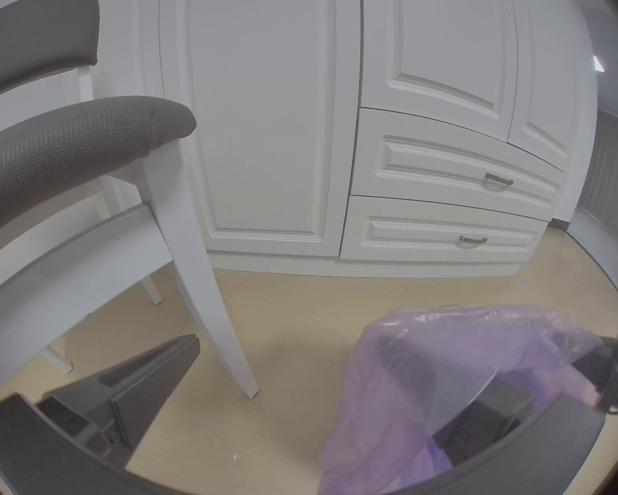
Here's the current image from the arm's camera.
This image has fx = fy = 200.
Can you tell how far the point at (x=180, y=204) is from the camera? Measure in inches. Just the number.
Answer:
4.0
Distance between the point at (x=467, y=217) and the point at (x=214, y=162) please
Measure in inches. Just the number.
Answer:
25.6
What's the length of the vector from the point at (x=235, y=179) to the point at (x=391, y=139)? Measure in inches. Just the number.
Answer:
13.6
